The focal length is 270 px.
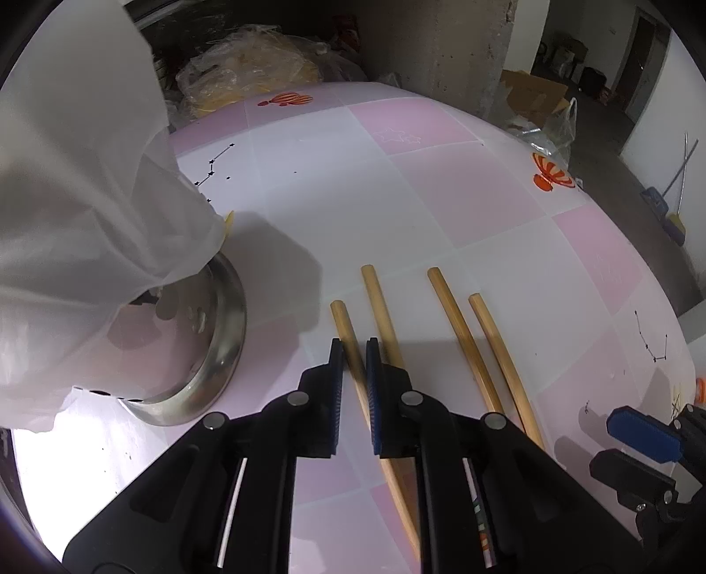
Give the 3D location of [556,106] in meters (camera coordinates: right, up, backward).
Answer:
(0.688, 0.598, -0.581)

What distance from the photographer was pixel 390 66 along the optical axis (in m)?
0.33

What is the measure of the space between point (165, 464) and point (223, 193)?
18.5cm

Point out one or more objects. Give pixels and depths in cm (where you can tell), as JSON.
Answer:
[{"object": "white plastic bag", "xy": [80, 212]}, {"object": "steel holder", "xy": [221, 353], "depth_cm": 12.3}, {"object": "pink-and-white checked worktop", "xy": [441, 186], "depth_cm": 18.1}]

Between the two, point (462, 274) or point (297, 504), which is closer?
point (297, 504)

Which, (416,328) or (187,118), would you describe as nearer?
(416,328)

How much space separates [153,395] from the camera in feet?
0.31

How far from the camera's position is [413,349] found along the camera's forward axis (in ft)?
0.42

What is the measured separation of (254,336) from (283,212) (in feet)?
0.27

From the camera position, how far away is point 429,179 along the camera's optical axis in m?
0.18

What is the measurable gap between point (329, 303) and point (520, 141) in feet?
0.90

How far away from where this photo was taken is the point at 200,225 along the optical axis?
0.09 meters

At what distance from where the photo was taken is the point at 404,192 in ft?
0.58

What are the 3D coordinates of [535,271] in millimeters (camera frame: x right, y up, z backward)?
(118, 6, -148)

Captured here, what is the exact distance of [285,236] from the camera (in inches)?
6.36

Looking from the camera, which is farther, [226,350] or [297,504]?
[226,350]

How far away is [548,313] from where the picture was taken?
0.14 metres

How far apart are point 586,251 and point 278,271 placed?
23.0cm
